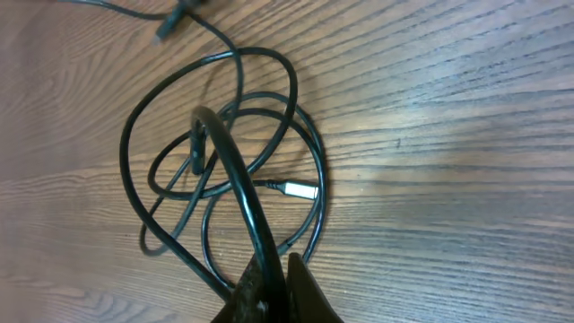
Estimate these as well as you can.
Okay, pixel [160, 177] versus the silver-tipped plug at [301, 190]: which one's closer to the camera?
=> silver-tipped plug at [301, 190]
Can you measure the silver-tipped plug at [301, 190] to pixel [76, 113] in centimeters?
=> 31.6
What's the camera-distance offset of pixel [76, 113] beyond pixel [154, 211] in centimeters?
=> 5.9
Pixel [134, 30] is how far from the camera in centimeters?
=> 28.2
